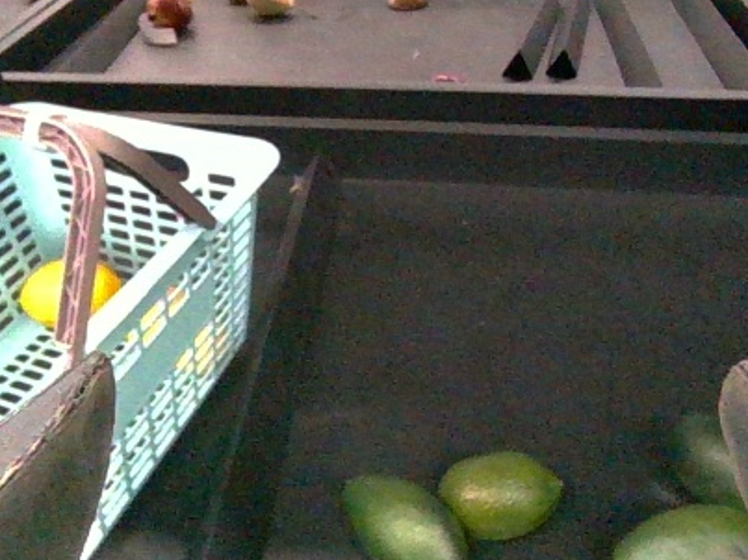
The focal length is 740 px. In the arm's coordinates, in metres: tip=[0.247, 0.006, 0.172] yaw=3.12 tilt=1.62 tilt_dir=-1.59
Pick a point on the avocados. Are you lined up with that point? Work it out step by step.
Avocados: at (500, 494)
Going straight down, the gripper lands: below the picture
Gap right in the picture ≈ 0.078 m
Gap up in the picture ≈ 0.286 m
Picture right, in the arm's axes = (cos(yaw), sin(yaw)) = (cos(3.12), sin(3.12)) = (-1.000, 0.022)
Picture up, in the arm's axes = (-sin(yaw), cos(yaw)) = (-0.022, -1.000)
Move = gap right × picture right + gap up × picture up = 0.078 × (-1.000, 0.022) + 0.286 × (-0.022, -1.000) = (-0.084, -0.284) m
New position = tip + move = (0.247, 0.006) + (-0.084, -0.284) = (0.163, -0.278) m
Distance to move = √((-0.084)² + (-0.284)²) = 0.296 m
Lined up (within 0.02 m)? 0.296 ≥ 0.02, so no
